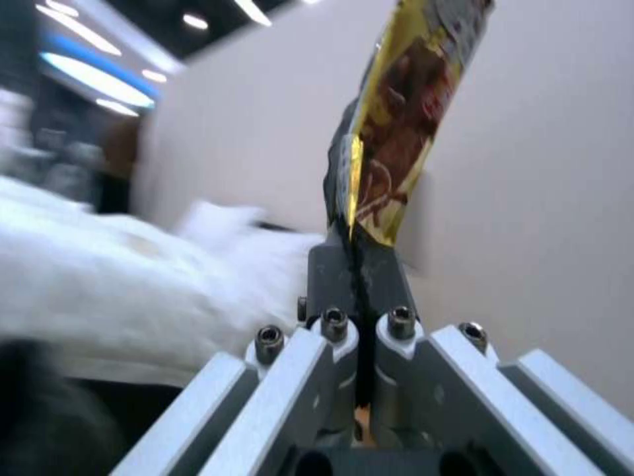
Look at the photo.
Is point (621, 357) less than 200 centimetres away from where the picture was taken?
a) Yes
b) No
a
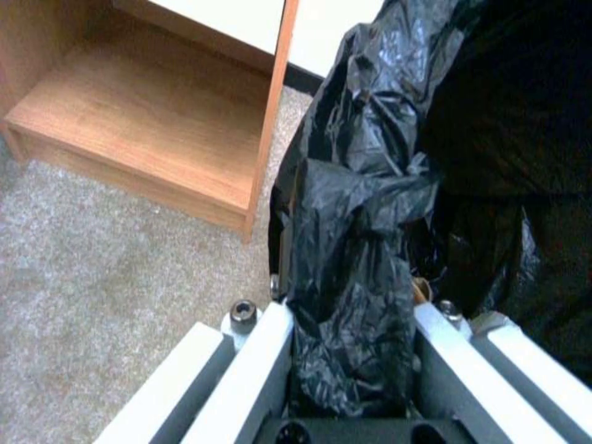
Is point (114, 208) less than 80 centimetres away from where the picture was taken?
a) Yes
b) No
a
